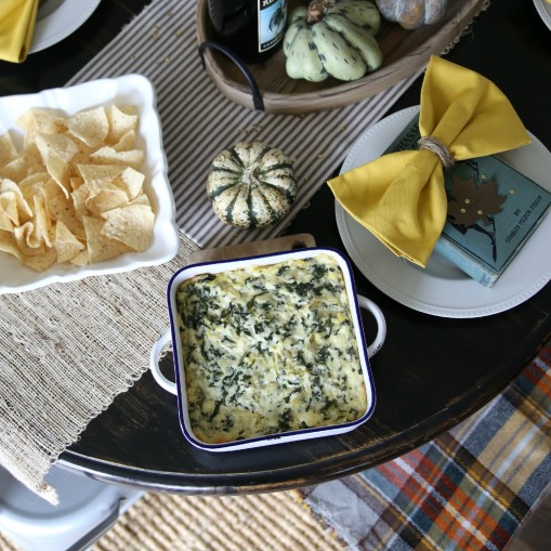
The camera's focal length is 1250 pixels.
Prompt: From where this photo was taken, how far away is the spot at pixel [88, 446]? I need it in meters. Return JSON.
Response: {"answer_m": 1.44}

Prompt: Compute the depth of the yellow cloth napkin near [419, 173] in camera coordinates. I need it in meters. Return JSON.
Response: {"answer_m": 1.46}

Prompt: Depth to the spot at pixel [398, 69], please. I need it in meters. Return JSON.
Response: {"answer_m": 1.60}

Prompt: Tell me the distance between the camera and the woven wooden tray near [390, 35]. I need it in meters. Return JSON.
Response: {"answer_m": 1.65}

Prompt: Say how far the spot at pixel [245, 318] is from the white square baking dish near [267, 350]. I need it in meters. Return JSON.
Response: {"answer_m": 0.04}

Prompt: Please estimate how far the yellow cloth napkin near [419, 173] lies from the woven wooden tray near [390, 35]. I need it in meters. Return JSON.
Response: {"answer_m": 0.26}

